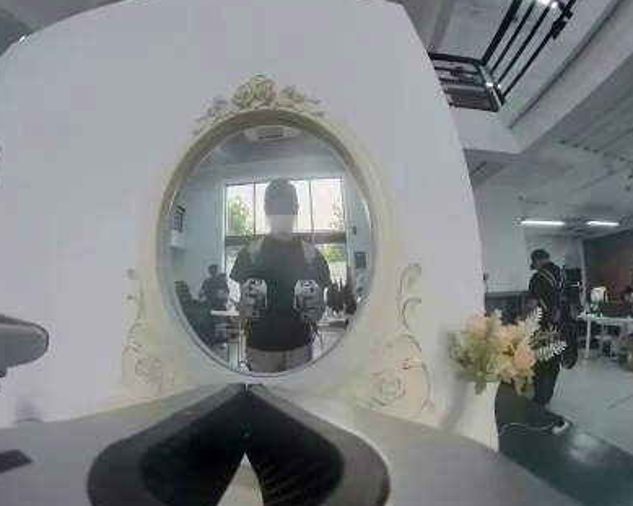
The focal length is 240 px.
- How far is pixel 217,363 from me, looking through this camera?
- About 17.8 in.
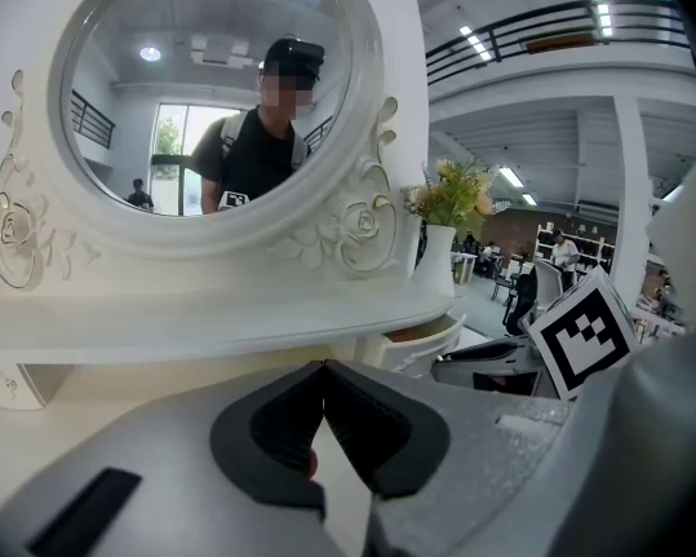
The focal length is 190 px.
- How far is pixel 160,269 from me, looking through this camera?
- About 6.8 in.
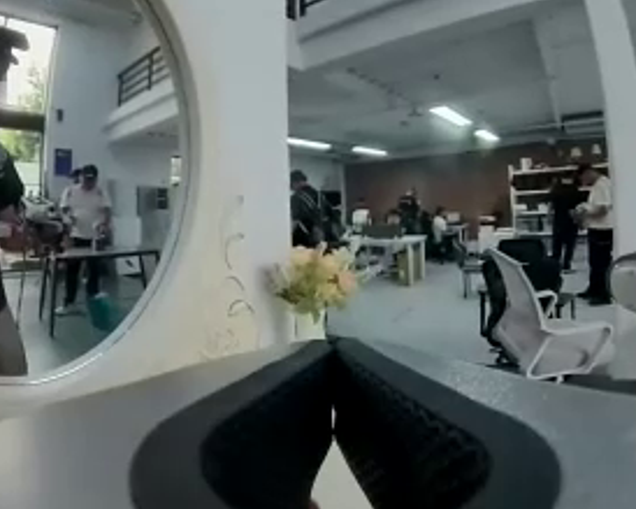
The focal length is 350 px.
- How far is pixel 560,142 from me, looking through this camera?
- About 162.7 in.
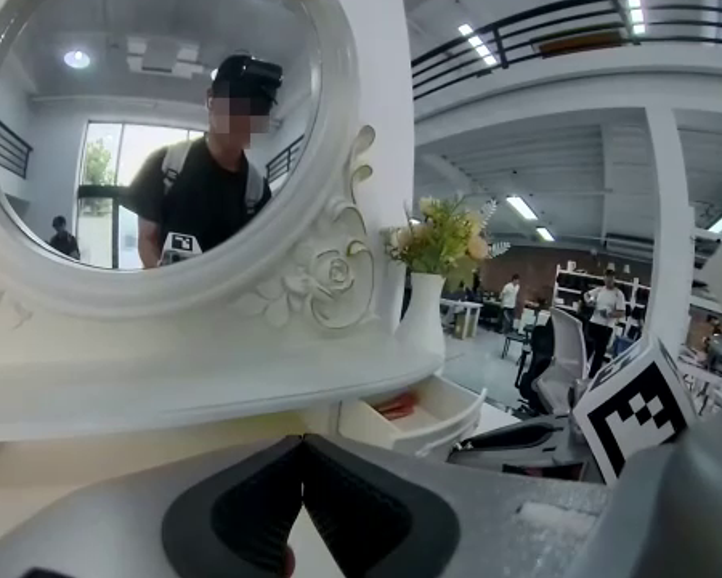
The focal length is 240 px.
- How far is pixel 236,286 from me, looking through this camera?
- About 9.5 in.
